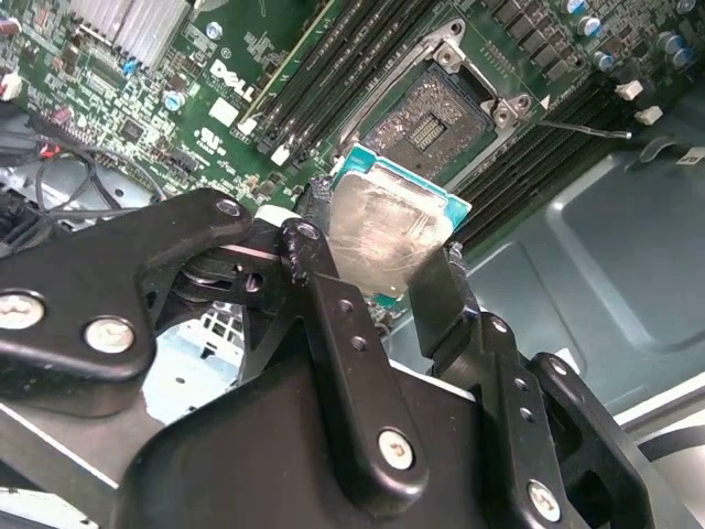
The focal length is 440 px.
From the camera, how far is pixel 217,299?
10.2 centimeters
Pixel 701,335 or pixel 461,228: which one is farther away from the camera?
pixel 461,228
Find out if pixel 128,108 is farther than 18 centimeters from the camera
yes
